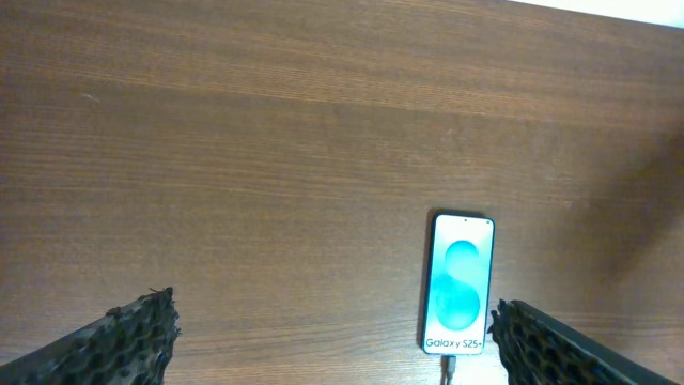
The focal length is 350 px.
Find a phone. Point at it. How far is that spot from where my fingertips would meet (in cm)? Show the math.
Where the fingertips would meet: pixel (339, 316), depth ~ 9.5 cm
Phone: pixel (462, 236), depth ~ 39.6 cm
Ahead = object depth - fingertip depth = 39.6 - 9.5 = 30.1 cm
Right of the fingertips ~ 13.8 cm
Down from the fingertips ~ 1.6 cm
Total distance = sqrt(ahead**2 + right**2 + down**2) = sqrt(30.1**2 + 13.8**2 + 1.6**2) = 33.2 cm
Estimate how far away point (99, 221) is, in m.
0.332
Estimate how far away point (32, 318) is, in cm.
31.8
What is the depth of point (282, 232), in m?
0.366
